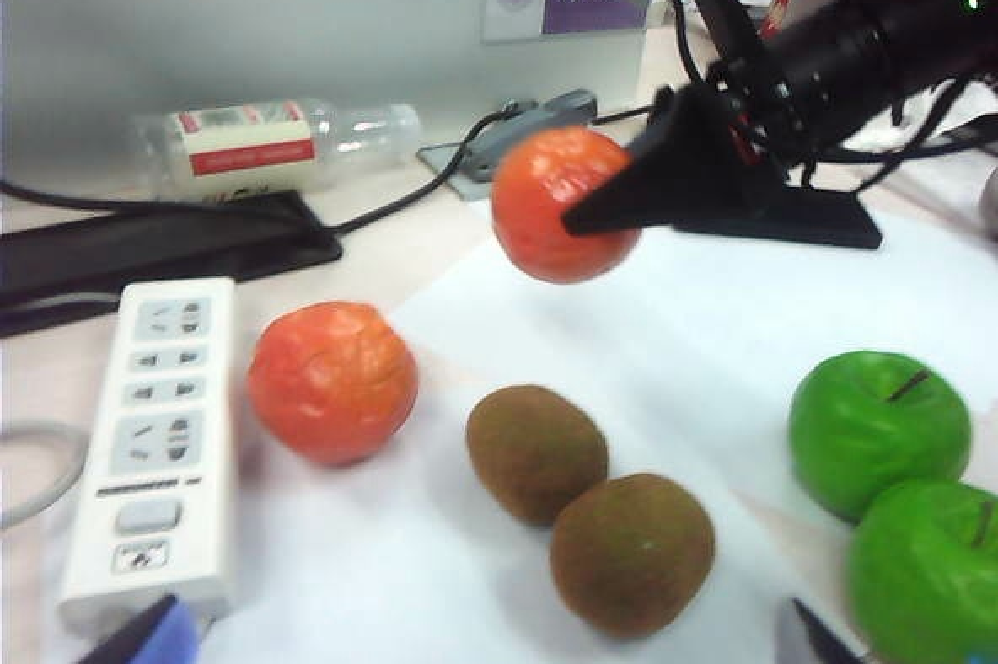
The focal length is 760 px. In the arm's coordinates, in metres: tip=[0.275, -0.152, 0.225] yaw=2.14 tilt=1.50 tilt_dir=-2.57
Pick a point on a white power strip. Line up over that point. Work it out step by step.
White power strip: at (155, 535)
Spot straight below the gripper: below the image
Error right in the image: about -0.135 m
Error up in the image: about 0.132 m
Image right, in the arm's axes = (cos(yaw), sin(yaw)) = (cos(2.14), sin(2.14)) = (-0.539, 0.842)
Image up, in the arm's axes = (-sin(yaw), cos(yaw)) = (-0.842, -0.539)
Move = error right * image right + error up * image up = -0.135 * (-0.539, 0.842) + 0.132 * (-0.842, -0.539) = (-0.038, -0.185) m
New position = tip + move = (0.275, -0.152) + (-0.038, -0.185) = (0.237, -0.337) m
Distance to move = sqrt((-0.038)^2 + (-0.185)^2) = 0.189 m
Lined up already (within 0.02 m)? 0.189 >= 0.02, so no
